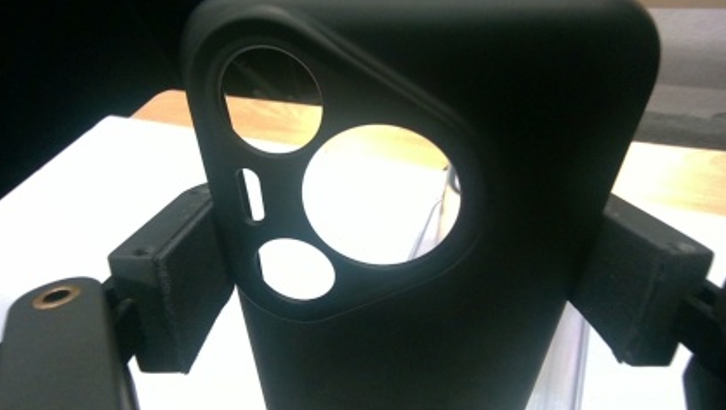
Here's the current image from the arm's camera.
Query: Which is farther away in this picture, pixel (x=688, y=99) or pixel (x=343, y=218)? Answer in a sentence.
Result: I'd go with pixel (x=688, y=99).
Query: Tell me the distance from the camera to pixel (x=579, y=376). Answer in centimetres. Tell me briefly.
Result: Roughly 23.1 cm from the viewpoint.
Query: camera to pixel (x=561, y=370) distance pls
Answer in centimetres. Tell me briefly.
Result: About 23.4 cm.
